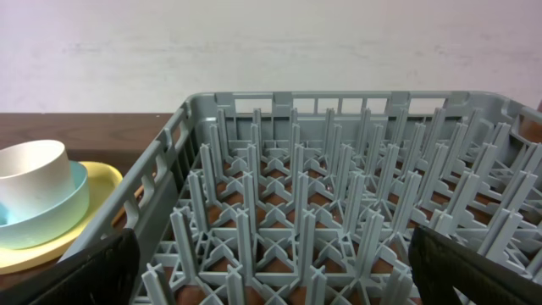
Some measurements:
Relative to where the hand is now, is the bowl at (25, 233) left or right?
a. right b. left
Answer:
b. left
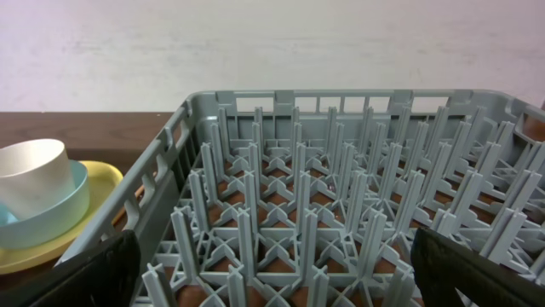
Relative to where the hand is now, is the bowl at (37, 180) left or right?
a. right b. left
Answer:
b. left
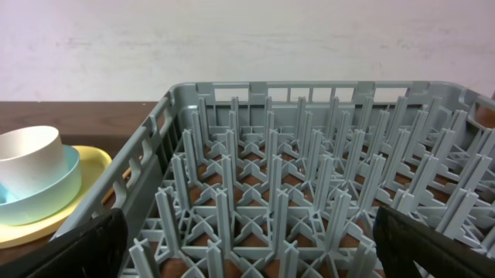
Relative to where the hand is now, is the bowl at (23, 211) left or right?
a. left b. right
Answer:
a. left
